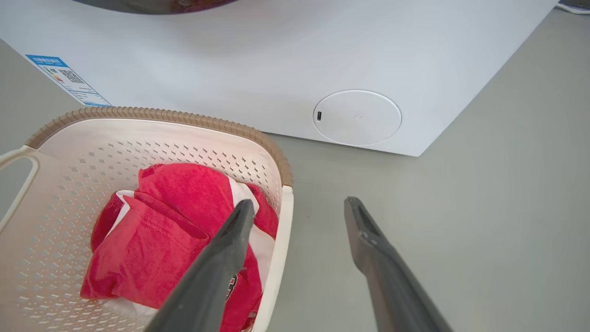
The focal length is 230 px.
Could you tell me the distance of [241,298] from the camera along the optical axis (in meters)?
0.255

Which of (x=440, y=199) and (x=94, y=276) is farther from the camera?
(x=440, y=199)

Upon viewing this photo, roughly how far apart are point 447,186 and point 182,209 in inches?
15.51

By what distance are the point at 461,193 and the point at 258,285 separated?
1.119 feet

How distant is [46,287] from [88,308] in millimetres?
47

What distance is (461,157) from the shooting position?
36.5 cm

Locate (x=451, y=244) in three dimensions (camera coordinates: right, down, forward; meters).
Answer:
(0.236, 0.092, 0.338)

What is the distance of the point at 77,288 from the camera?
0.828 feet

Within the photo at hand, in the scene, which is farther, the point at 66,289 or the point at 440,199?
the point at 440,199

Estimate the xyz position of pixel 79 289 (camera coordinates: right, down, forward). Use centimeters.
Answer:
(-25.2, 12.4, 25.3)

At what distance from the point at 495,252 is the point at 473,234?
0.039 metres

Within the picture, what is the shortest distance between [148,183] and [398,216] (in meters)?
0.350

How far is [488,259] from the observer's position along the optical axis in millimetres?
324

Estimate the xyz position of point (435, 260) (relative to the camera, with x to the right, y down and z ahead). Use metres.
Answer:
(0.208, 0.114, 0.331)

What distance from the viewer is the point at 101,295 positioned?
0.829 ft

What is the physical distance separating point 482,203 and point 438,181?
0.075 meters

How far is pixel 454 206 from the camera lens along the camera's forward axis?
1.166 ft

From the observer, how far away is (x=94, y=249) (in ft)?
0.917

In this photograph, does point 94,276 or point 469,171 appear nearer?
point 94,276

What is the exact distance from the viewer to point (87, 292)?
252 millimetres

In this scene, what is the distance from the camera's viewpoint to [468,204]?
0.354m
